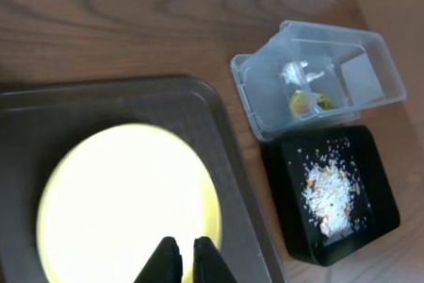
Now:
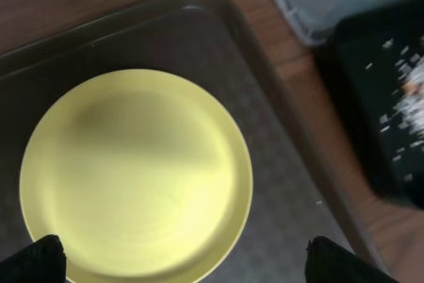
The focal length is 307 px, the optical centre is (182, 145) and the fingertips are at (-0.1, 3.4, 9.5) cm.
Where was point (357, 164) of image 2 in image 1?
[281, 229]
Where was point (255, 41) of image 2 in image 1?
[233, 129]
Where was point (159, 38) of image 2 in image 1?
[168, 109]
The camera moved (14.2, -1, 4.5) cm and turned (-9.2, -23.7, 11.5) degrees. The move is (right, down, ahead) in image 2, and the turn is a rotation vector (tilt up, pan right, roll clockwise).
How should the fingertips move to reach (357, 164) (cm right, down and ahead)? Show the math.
Match in image 1: (281, 229)
Lens distortion: small
Without the rotation = (281, 229) rotated by (9.2, 23.7, -11.5) degrees = (463, 152)
Shift in x = 463 - 357 = 106 px
Pixels from centre = 463 - 182 = 281 px
Depth = (focal length · move right - pixels from centre · move ahead) / shift = (307 · 14.2 - 281 · 4.5) / 106 = (4359.4 - 1264.5) / 106 = 3094.9 / 106 = 29.2 cm
Right of the camera ≈ 16.8 cm
Down from the camera ≈ 1.8 cm
From the fingertips = (right, down, depth) - fingertips = (16.8, 1.8, 29.2) - (-0.1, 3.4, 9.5) = (16.9, -1.6, 19.7) cm
If I closed now, would that point be between the fingertips? no
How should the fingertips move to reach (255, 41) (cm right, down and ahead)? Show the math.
Match in image 1: (233, 129)
Lens distortion: small
Without the rotation = (233, 129) rotated by (9.2, 23.7, -11.5) degrees = (374, 44)
Shift in x = 374 - 255 = 119 px
Pixels from centre = 374 - 182 = 192 px
Depth = (focal length · move right - pixels from centre · move ahead) / shift = (307 · 14.2 - 192 · 4.5) / 119 = (4359.4 - 864) / 119 = 3495.4 / 119 = 29.4 cm
Right of the camera = (x - centre x) · depth / focal length = (255 - 182) · 29.4 / 307 = 7.0 cm
Down from the camera = (y - centre y) · depth / focal length = (41 - 145) · 29.4 / 307 = -10.0 cm
From the fingertips = (right, down, depth) - fingertips = (7.0, -10.0, 29.4) - (-0.1, 3.4, 9.5) = (7.1, -13.4, 19.9) cm
If I closed now, would that point be between the fingertips? no
